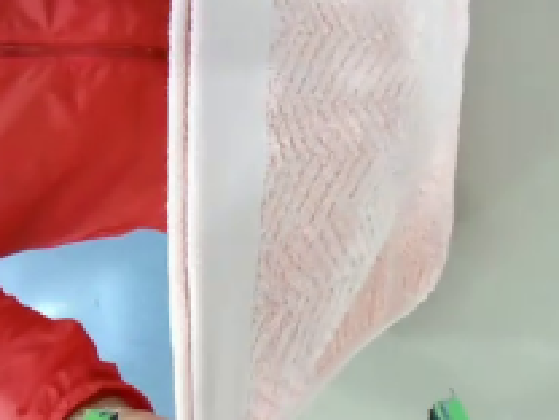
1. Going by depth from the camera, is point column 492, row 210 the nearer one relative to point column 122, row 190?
Yep.
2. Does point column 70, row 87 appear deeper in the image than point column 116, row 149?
Nope.
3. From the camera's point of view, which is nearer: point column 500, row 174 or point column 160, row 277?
point column 500, row 174
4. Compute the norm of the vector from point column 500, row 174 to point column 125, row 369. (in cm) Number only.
194.3
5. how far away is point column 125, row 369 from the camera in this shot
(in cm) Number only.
211.9
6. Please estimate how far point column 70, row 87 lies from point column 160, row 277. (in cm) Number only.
154.3
